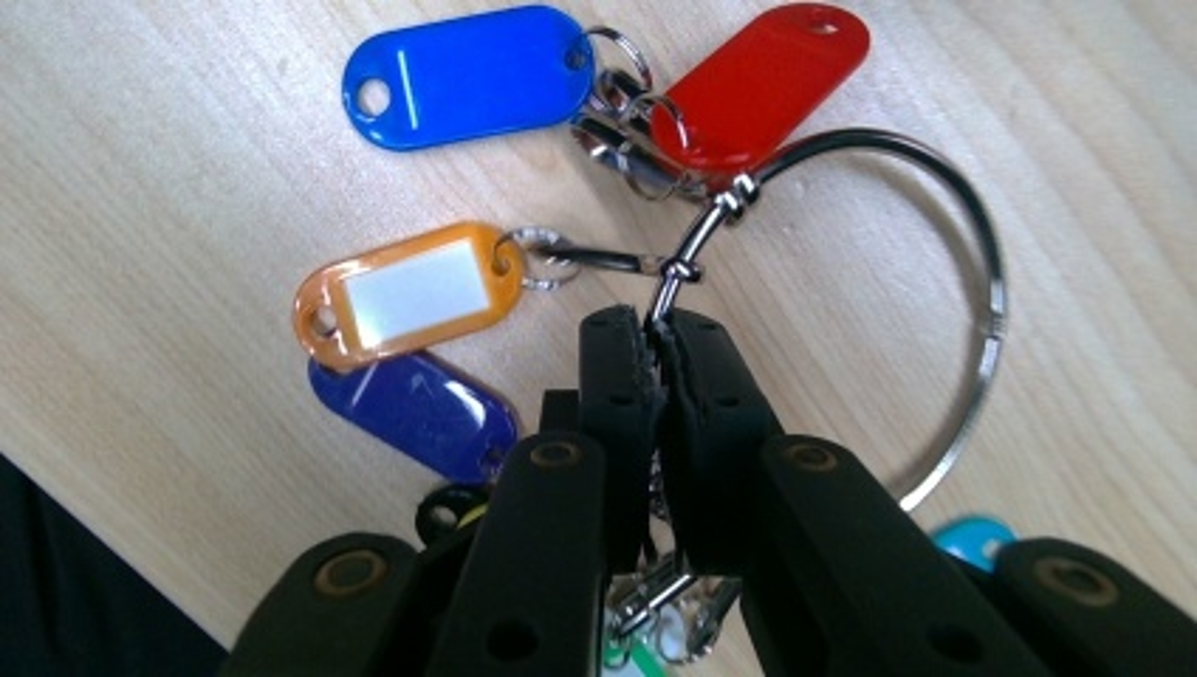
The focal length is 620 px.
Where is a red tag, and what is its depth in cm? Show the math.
Location: (758, 86)
Edges: (726, 44), (794, 124)
Size in pixels = sqrt((794 - 726)^2 + (124 - 44)^2) = 105 px
Actual size ≈ 2.0 cm
Distance = focal length * actual size / size in pixels = 620 * 2.0 / 105 = 11.8 cm
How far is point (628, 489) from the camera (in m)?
0.081
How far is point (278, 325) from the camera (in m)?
0.130
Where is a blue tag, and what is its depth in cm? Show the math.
Location: (475, 77)
Edges: (346, 99), (591, 56)
Size in pixels = sqrt((591 - 346)^2 + (99 - 56)^2) = 249 px
Actual size ≈ 4.7 cm
Distance = focal length * actual size / size in pixels = 620 * 4.7 / 249 = 11.7 cm
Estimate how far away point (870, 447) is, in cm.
14.1
